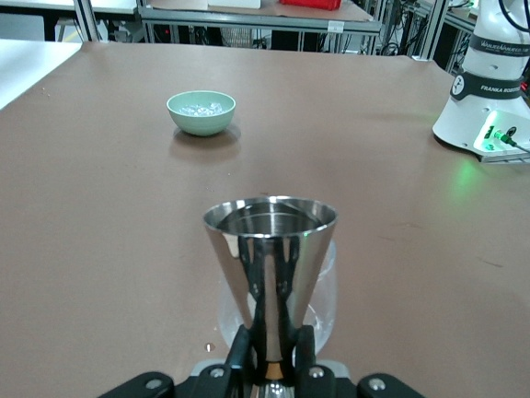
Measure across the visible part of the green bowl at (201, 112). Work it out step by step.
Physical size ≈ 11.8 cm
Edge pixels: (169, 113), (233, 113)
Size in the image = 233 − 169 = 64 px
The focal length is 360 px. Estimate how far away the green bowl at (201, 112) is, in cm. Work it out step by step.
Distance from the camera = focal length × physical size / size in the image = 360 × 11.8 / 64 = 66.4 cm
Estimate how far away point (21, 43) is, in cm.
113.1
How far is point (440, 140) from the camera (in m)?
0.783
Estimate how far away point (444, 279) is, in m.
0.460
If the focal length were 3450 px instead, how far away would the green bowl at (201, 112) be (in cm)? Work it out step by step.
Distance from the camera = focal length × physical size / size in the image = 3450 × 11.8 / 64 = 636.1 cm
